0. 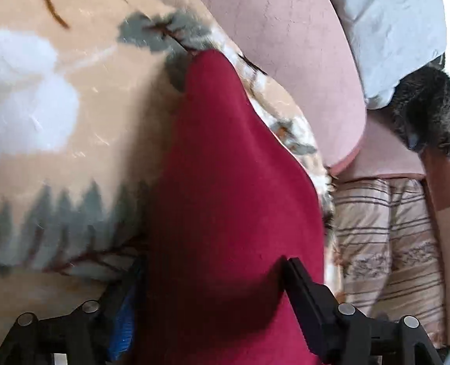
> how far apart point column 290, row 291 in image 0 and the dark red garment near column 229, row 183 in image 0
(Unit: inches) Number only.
2.3
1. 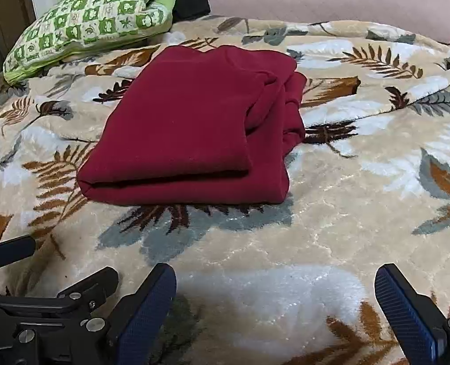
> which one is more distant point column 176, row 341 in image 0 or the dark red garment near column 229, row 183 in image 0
dark red garment near column 229, row 183 in image 0
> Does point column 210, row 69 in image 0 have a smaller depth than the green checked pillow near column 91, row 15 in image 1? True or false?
true
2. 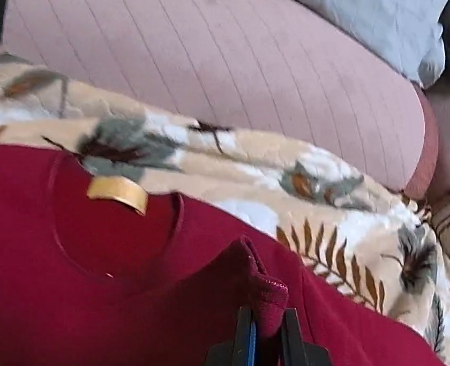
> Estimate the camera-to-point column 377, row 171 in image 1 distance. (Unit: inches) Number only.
8.7
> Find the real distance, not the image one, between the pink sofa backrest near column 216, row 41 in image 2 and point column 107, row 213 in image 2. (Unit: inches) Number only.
8.7
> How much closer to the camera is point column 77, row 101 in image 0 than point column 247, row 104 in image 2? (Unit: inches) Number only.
10.8
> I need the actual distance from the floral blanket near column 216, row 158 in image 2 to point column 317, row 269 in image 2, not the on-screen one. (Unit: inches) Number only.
6.0
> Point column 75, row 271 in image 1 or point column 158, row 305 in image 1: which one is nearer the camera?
point column 158, row 305 in image 1
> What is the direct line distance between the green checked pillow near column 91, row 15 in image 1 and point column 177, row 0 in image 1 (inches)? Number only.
8.7
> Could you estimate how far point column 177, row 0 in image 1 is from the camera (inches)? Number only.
22.9
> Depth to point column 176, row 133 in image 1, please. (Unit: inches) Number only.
8.3
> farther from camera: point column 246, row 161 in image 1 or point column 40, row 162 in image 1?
point column 40, row 162 in image 1
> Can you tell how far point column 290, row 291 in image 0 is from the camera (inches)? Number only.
4.0
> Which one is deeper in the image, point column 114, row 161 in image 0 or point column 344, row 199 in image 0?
point column 344, row 199 in image 0
